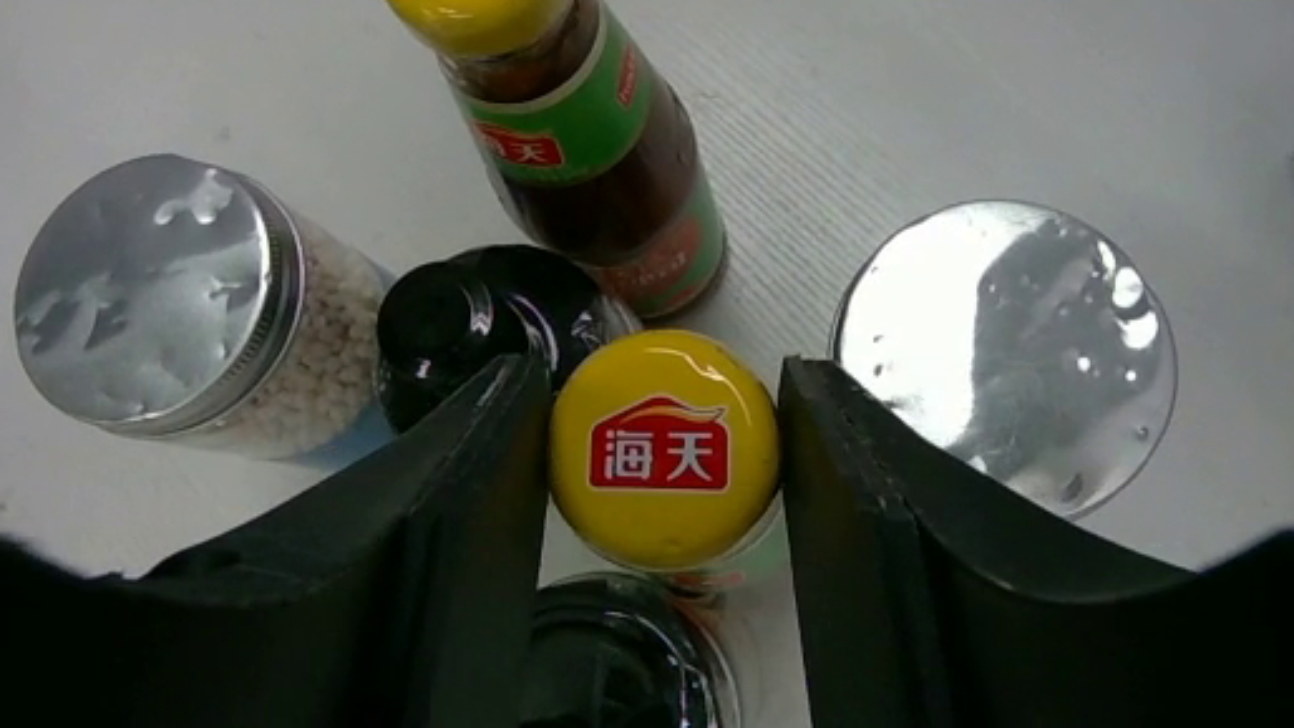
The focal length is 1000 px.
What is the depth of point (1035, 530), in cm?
8.1
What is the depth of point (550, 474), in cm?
13.8
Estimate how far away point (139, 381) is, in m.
0.192
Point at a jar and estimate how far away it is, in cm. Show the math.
Pixel: (187, 313)
Endpoints: (189, 444), (233, 172)
Apparent span = √((233 - 189)² + (444 - 172)²) = 276 px
Real span ≈ 5.7 cm
Distance = focal length · real span / apparent span = 1000 · 5.7 / 276 = 20.7 cm
